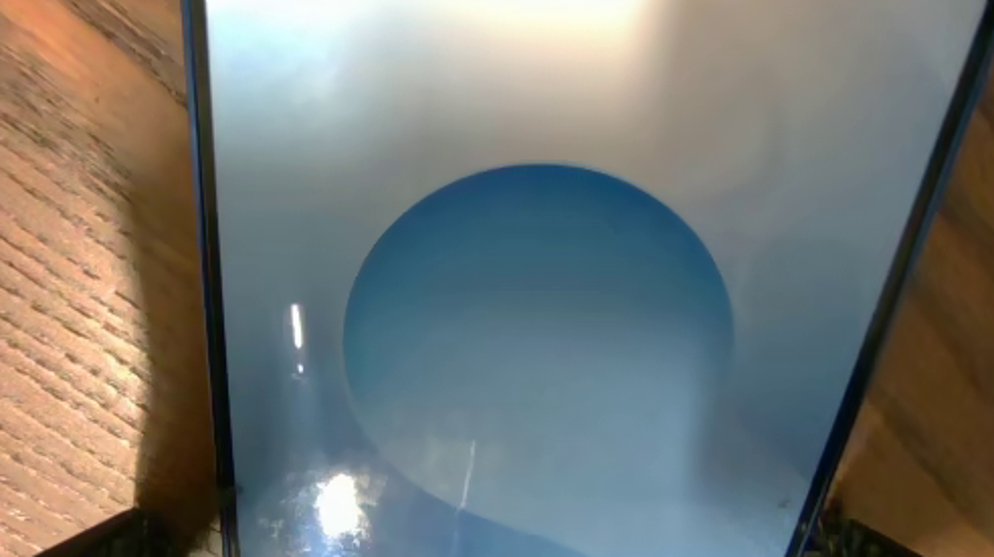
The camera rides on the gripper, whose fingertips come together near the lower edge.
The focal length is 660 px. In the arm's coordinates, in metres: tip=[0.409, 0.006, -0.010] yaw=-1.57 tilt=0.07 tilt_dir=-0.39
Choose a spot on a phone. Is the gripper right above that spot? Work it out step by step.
Phone: at (574, 166)
Spot straight below the gripper: (485, 549)
Error right in the image ≈ 0.009 m
Error up in the image ≈ 0.056 m
Image right, in the arm's axes = (cos(yaw), sin(yaw)) = (cos(-1.57), sin(-1.57)) = (0.001, -1.000)
Image up, in the arm's axes = (-sin(yaw), cos(yaw)) = (1.000, 0.001)
Move = error right × image right + error up × image up = 0.009 × (0.001, -1.000) + 0.056 × (1.000, 0.001) = (0.056, -0.009) m
New position = tip + move = (0.409, 0.006) + (0.056, -0.009) = (0.465, -0.003) m
Distance to move = √(0.056² + (-0.009)²) = 0.057 m
Lined up (within 0.02 m)? 0.057 ≥ 0.02, so no
